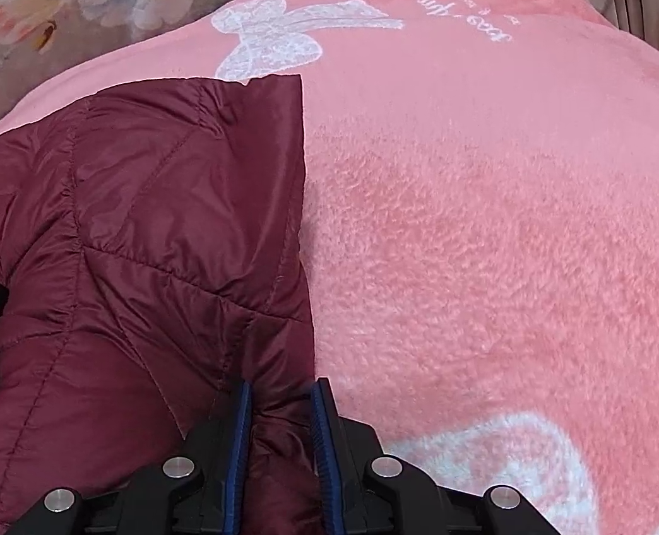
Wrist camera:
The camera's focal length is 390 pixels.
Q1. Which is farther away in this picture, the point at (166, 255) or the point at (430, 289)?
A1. The point at (430, 289) is the farther one.

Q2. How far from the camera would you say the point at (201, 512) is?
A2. Close to 6.0 centimeters.

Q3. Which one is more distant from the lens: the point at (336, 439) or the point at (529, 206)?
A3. The point at (529, 206) is more distant.

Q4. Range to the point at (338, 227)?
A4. I'd say 19.0 centimeters.

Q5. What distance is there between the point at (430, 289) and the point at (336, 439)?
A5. It's about 9.0 centimeters.

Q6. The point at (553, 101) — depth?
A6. The depth is 24.7 centimeters.

